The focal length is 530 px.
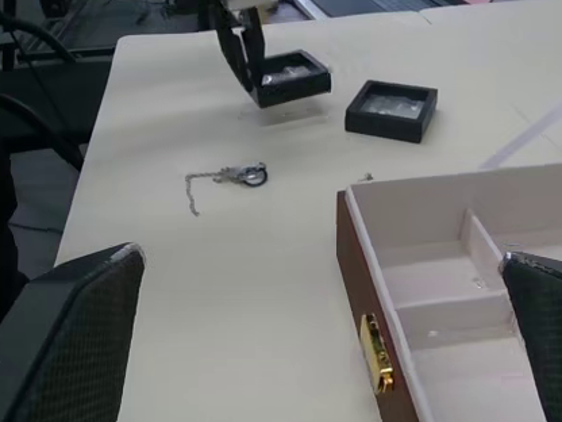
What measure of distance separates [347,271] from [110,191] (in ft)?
0.70

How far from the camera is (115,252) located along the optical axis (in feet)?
0.31

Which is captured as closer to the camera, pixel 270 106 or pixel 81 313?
pixel 81 313

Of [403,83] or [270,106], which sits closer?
[270,106]

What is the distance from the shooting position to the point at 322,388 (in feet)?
0.88

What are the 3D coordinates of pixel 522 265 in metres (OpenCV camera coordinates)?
(0.044, 0.010, 0.096)

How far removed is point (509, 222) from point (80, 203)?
31.1 cm

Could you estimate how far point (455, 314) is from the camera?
0.28 meters

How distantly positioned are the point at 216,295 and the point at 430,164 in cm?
21.0

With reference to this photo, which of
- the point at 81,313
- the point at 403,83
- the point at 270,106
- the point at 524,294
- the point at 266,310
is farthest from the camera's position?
the point at 403,83

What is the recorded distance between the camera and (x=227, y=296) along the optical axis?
12.77 inches

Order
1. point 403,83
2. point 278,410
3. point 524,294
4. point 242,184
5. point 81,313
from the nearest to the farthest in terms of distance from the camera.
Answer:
point 81,313
point 524,294
point 278,410
point 242,184
point 403,83

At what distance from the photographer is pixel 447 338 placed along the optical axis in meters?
0.28

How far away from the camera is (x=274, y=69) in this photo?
1.635ft

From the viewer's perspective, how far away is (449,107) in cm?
49.6

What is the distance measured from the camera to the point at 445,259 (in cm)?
33.1

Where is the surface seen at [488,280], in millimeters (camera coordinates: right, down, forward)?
(123, 41, 311)

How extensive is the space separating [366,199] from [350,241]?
3.2cm

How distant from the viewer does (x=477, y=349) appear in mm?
273

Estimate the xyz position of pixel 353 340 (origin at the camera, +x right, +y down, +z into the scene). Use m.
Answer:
(0.040, 0.072, 0.292)

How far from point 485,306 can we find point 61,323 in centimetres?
25.1

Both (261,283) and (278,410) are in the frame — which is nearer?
(278,410)

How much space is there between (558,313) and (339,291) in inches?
9.48
